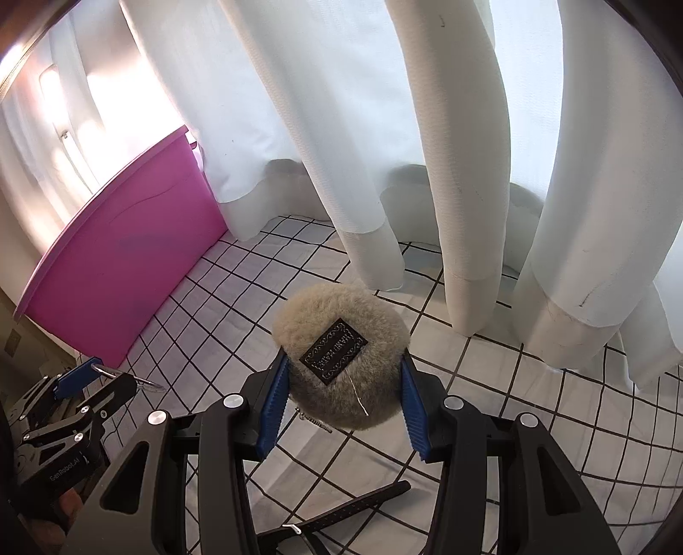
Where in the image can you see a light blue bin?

not found

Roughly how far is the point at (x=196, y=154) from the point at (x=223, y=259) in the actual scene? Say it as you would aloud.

sixteen centimetres

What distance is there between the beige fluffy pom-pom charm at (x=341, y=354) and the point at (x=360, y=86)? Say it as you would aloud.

twenty centimetres

